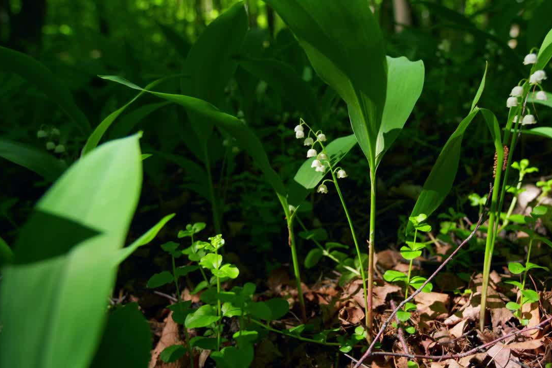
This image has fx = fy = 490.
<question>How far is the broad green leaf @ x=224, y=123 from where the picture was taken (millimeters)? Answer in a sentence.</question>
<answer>The z-distance from the camera to the broad green leaf @ x=224, y=123 is 313 mm.</answer>
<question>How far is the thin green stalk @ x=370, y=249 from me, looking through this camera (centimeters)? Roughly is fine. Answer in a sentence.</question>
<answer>The distance between the lens and the thin green stalk @ x=370, y=249 is 33 cm.</answer>
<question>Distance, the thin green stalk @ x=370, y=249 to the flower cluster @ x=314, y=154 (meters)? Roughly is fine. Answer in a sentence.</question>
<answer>Going straight from the thin green stalk @ x=370, y=249 to the flower cluster @ x=314, y=154 covers 0.08 m.</answer>
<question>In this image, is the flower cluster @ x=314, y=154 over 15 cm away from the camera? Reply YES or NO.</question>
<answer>YES.</answer>
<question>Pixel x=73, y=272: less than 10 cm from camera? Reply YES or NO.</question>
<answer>NO.</answer>
